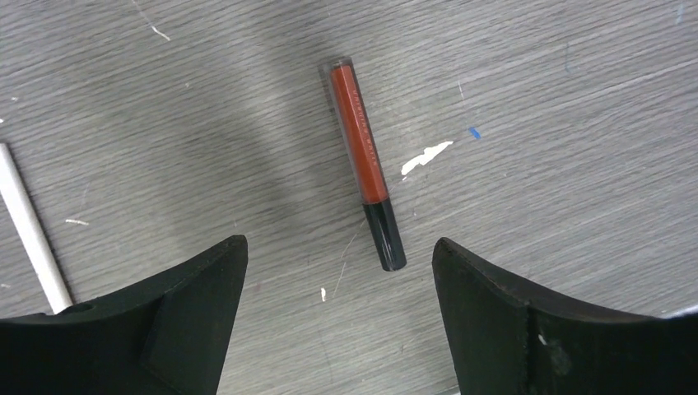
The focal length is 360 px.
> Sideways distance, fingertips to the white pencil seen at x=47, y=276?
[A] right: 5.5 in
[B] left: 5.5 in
[B]
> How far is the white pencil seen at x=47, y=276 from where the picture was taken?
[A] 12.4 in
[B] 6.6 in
[B]
